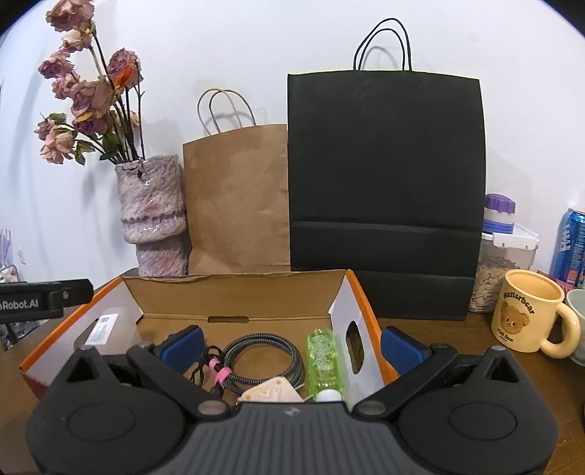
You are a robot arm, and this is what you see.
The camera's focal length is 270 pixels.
Between the green bottle at <324, 362> and the black paper bag at <384, 190>, the object deeper in the scene is the black paper bag.
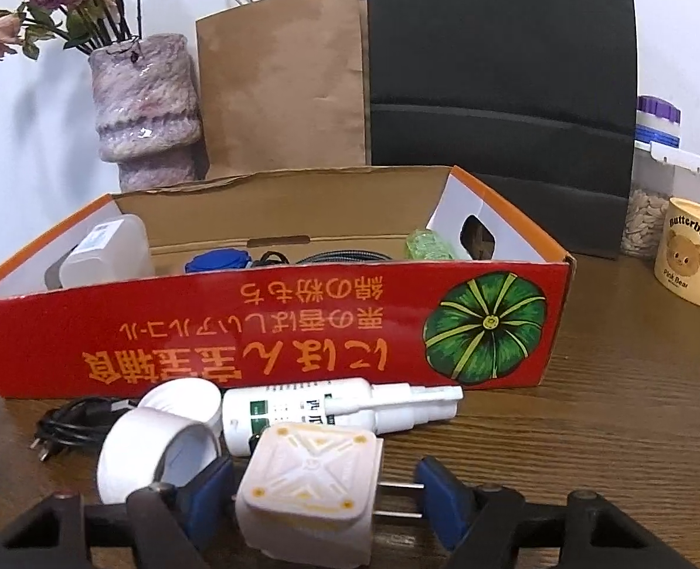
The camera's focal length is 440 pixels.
Between the white plug adapter at <306, 491> and the surface at <583, 216>, the object deeper in the scene is the surface at <583, 216>.
